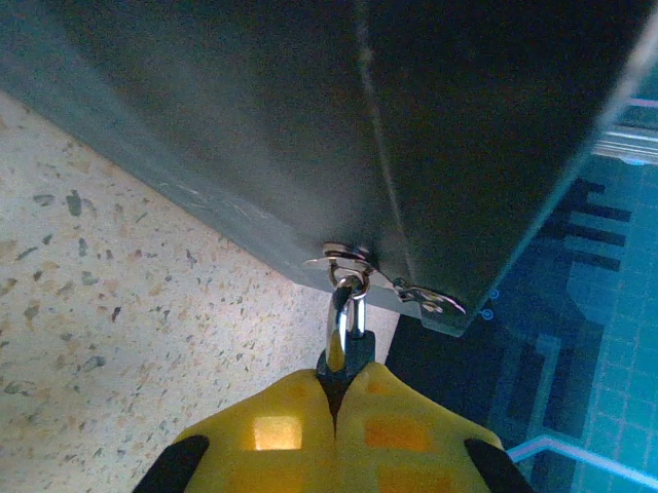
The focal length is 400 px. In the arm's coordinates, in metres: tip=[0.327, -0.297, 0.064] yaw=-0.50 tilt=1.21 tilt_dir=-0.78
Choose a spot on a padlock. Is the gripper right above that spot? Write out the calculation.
Padlock: at (344, 354)
Spot straight below the gripper: (157, 324)
Offset right in the image ~ 0.007 m
Offset up in the image ~ 0.006 m (as if seen from straight overhead; perspective puts the point's pixel below the landing spot)
Image right, in the arm's axes = (cos(yaw), sin(yaw)) = (cos(-0.50), sin(-0.50)) = (0.878, -0.479)
Image up, in the arm's axes = (-sin(yaw), cos(yaw)) = (0.479, 0.878)
Move = offset right * image right + offset up * image up = 0.007 * (0.878, -0.479) + 0.006 * (0.479, 0.878) = (0.009, 0.002) m
Goal = tip + move = (0.327, -0.297) + (0.009, 0.002) = (0.336, -0.295) m
Length of the move = sqrt(0.009**2 + 0.002**2) = 0.009 m
Lined up (within 0.02 m)? 0.009 < 0.02, so yes
